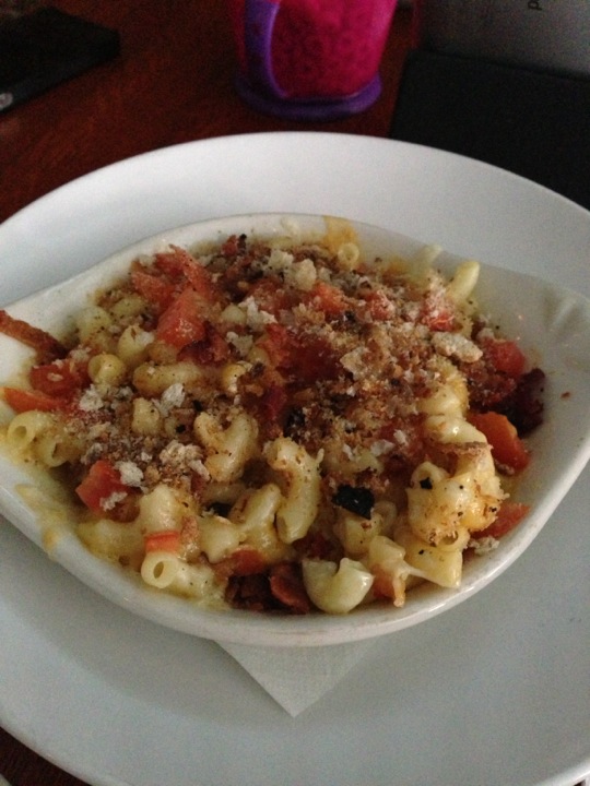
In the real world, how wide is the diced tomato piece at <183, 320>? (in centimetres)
1.7cm
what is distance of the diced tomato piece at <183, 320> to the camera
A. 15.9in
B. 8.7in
A
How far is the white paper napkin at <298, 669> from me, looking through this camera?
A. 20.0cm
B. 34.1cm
B
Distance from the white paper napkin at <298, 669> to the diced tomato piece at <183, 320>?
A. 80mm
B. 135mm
B
